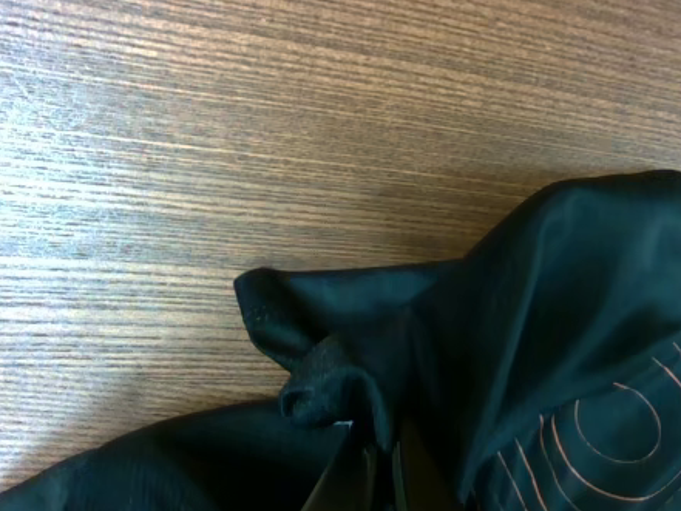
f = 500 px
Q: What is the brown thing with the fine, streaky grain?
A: It is a flat surface with a wood-grain look, like a tabletop.
Q: please estimate depth for the black fabric seen at 621,340
Reply in plain English.
A: 14.7 cm or so.
Q: What's the camera depth reading for the spot at pixel 450,79? Reply in plain English.
A: 15.8 cm or so.
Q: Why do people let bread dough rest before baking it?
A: Resting gives the yeast time to make gas, so the dough rises and the bread turns out lighter.
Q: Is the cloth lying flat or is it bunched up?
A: Bunched up and creased
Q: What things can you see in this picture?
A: I can see a crumpled dark cloth with some thin curved lines on it, lying on a brown wood-grain surface.
